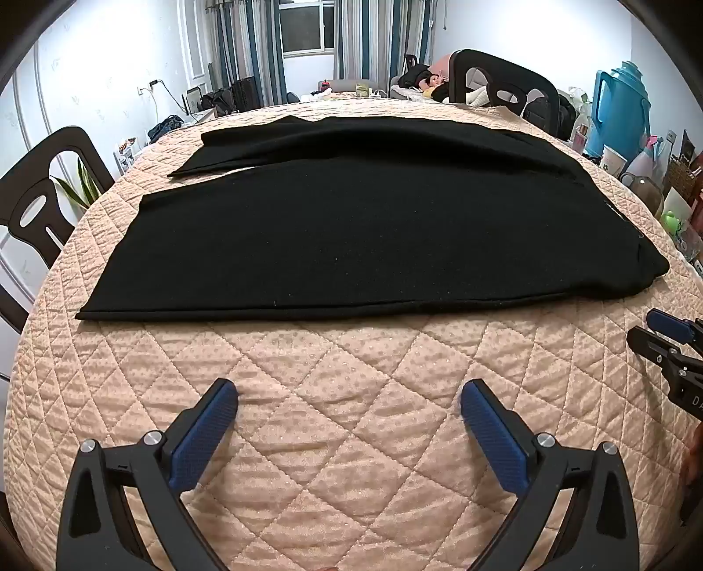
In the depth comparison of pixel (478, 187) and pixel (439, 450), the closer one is pixel (439, 450).
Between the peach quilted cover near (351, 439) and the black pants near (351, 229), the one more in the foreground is the peach quilted cover.
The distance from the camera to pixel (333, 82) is 2800 mm.
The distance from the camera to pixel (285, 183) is 220 mm.
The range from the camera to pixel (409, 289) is 159 mm.
